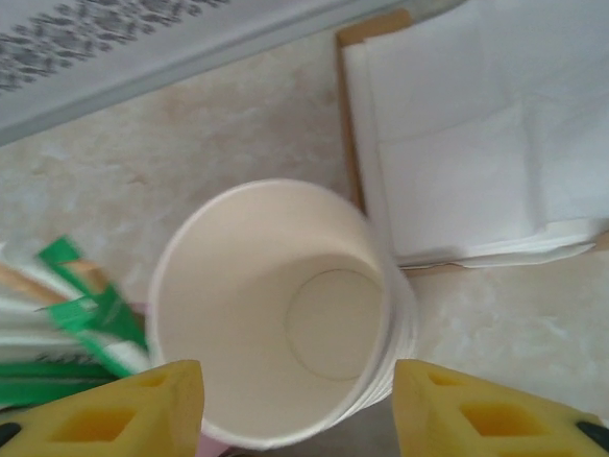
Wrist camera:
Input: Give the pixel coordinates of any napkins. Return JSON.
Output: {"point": [471, 125]}
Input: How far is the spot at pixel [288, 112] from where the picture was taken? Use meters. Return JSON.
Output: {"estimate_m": 0.409}
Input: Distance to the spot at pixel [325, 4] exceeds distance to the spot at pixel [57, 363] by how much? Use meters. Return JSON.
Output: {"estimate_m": 0.234}
